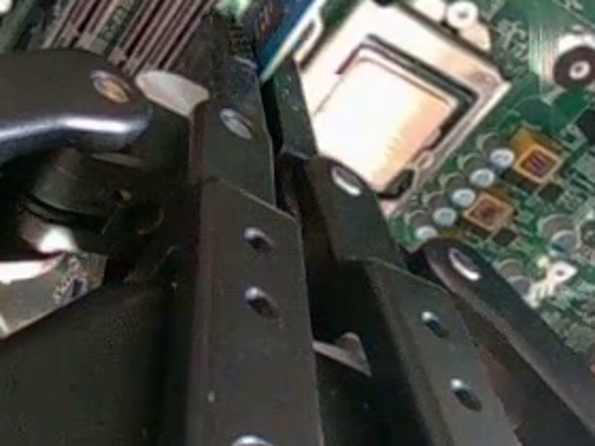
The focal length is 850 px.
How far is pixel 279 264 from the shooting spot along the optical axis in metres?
0.10

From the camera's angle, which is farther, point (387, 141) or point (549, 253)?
point (549, 253)

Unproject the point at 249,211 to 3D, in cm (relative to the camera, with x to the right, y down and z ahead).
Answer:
(-0.6, -0.1, 10.2)

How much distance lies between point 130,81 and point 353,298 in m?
0.04

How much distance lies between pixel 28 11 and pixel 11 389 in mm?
128

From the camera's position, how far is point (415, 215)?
235 millimetres

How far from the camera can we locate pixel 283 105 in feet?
0.48

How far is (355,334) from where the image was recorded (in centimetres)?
10.3

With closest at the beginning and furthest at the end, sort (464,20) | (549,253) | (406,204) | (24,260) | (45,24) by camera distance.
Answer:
(24,260), (45,24), (464,20), (406,204), (549,253)

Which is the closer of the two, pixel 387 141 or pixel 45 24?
pixel 45 24

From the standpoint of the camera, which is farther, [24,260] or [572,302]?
[572,302]

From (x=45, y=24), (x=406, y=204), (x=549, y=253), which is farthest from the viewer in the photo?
(x=549, y=253)

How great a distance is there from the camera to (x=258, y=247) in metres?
0.10

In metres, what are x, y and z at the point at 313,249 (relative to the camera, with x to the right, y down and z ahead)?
(0.002, 0.003, 0.118)

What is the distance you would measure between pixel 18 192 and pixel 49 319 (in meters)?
0.04

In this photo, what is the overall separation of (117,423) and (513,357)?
60 mm

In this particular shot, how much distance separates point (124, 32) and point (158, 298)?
0.11 meters

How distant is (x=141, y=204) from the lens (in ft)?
0.38

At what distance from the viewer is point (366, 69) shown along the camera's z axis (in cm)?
20.3

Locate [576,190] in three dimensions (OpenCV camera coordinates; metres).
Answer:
(0.075, -0.010, 0.244)

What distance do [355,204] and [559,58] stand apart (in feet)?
0.36

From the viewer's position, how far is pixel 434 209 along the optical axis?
23.4cm

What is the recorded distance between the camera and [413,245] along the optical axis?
9.57 inches
